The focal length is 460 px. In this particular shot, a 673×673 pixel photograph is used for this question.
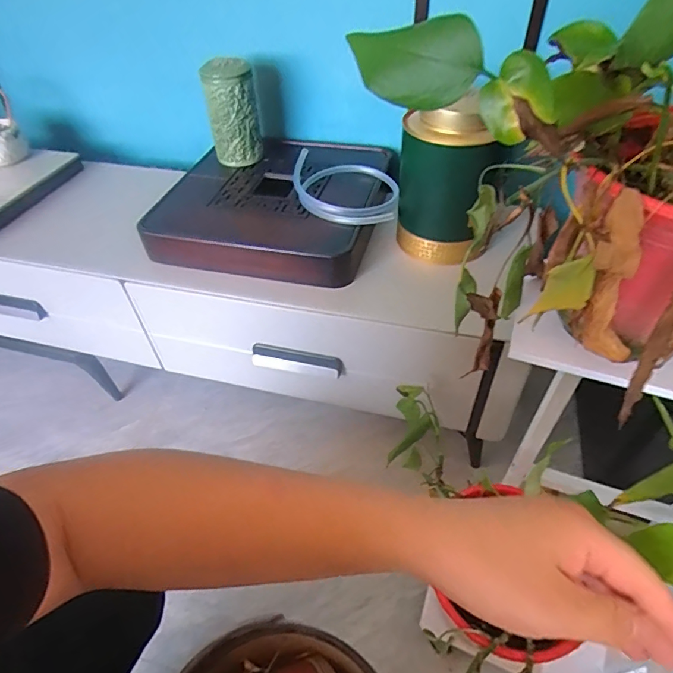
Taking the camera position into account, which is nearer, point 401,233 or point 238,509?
point 238,509

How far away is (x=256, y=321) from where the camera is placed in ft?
2.379

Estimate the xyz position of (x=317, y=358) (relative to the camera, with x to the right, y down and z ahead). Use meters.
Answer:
(-0.030, 0.035, 0.724)

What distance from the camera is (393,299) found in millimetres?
693

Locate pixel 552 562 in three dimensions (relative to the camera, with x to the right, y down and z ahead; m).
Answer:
(0.109, 0.115, 0.233)

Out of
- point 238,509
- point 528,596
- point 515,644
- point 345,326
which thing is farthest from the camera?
point 345,326

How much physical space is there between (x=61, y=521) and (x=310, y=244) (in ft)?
1.789

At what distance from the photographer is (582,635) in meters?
0.224

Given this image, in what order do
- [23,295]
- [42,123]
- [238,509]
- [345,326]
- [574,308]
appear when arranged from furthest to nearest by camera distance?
1. [42,123]
2. [23,295]
3. [345,326]
4. [574,308]
5. [238,509]

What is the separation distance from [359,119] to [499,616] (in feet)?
3.010

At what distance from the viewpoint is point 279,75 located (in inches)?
32.70

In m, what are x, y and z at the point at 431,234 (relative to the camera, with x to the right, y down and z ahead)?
(0.144, -0.154, 0.696)

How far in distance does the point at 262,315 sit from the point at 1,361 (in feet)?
2.852

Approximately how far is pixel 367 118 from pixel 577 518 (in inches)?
34.82

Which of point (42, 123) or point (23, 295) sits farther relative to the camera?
point (42, 123)

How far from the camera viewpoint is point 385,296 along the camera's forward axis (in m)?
0.693

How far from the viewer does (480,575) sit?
0.236 m

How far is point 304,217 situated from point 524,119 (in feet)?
1.742

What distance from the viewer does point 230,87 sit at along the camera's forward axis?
0.754 metres

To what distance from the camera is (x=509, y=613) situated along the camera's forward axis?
23.0 cm

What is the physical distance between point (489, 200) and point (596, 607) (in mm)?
283

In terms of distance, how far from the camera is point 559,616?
22.6 centimetres

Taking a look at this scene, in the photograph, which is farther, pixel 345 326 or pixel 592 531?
pixel 345 326
